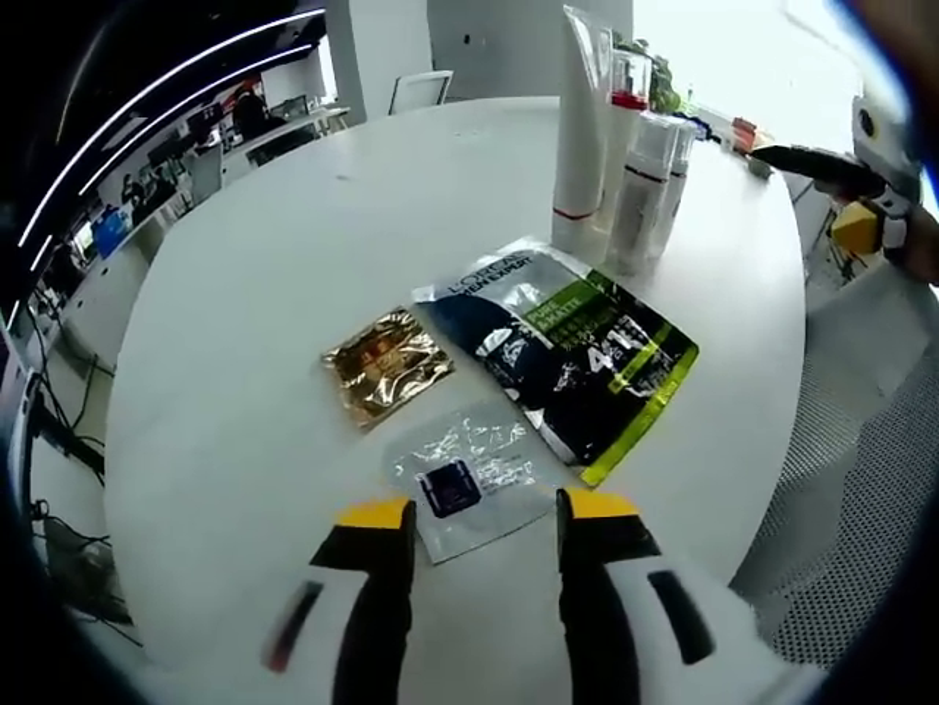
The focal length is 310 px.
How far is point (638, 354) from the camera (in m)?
0.164
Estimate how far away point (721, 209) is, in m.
0.311
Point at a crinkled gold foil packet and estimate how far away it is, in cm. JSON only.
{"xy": [389, 360], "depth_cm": 17.5}
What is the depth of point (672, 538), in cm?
10.4
